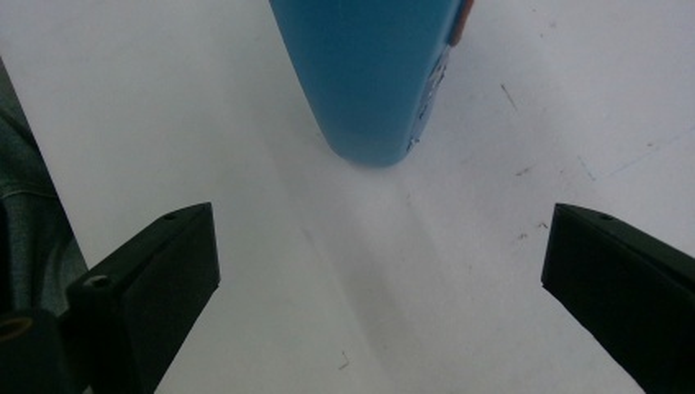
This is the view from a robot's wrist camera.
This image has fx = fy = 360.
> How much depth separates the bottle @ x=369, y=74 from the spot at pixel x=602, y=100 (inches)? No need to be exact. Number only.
4
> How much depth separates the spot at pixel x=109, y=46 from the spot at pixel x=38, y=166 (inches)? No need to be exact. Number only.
5
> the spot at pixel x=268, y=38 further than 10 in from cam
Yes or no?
No.
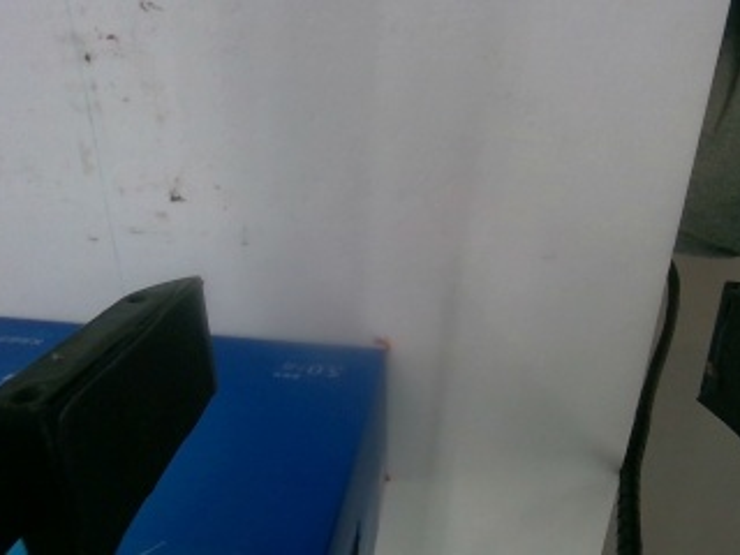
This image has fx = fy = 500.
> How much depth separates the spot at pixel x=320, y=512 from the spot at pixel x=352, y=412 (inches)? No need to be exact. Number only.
2
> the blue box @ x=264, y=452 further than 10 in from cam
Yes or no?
No.
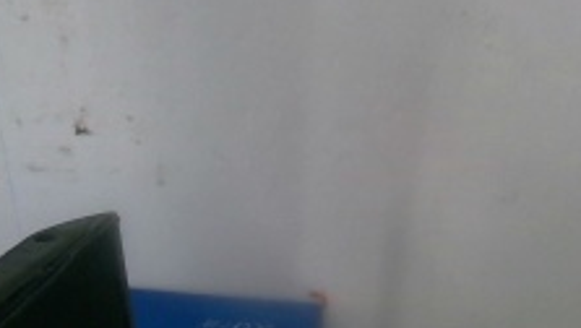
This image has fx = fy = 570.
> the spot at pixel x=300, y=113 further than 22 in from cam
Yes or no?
No.
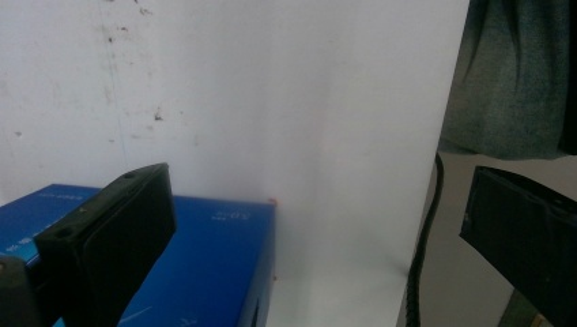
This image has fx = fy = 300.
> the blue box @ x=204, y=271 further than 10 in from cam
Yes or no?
No.
